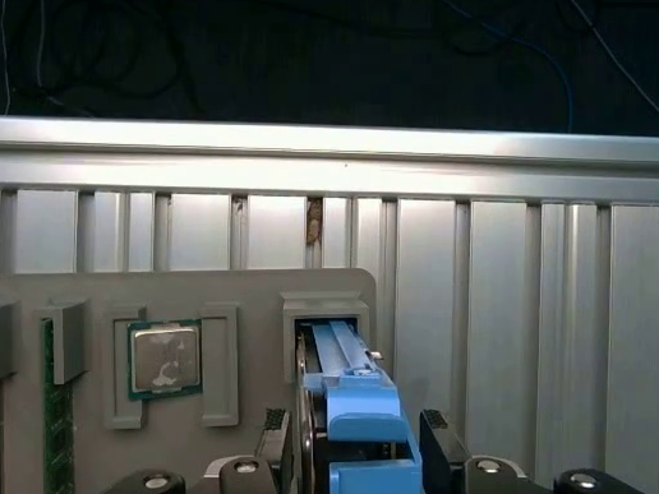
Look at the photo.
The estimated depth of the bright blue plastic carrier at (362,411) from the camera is 11.5 cm.
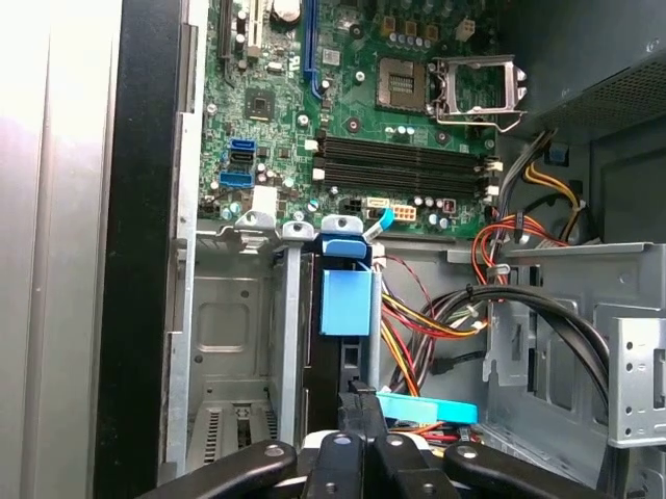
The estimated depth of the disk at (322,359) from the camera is 16.7 cm.
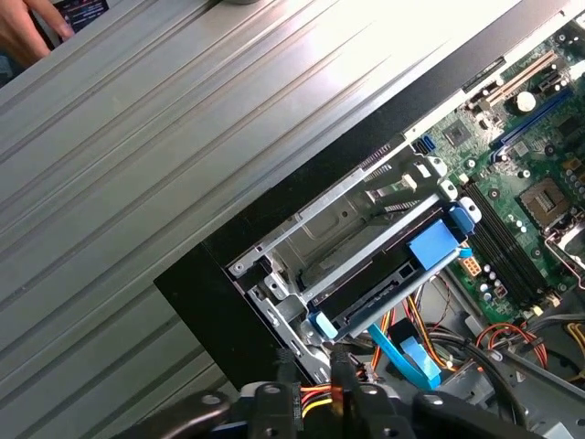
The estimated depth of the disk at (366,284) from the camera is 22.3 cm.
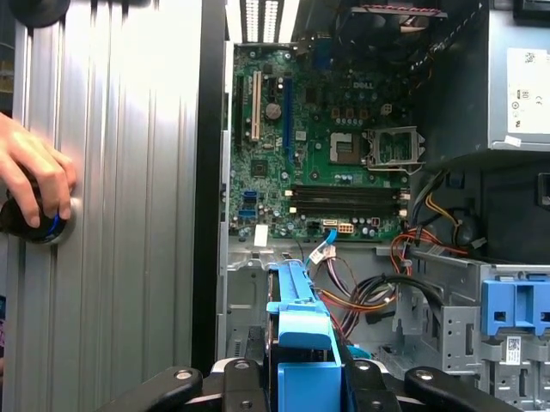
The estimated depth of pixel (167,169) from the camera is 44.4 cm.
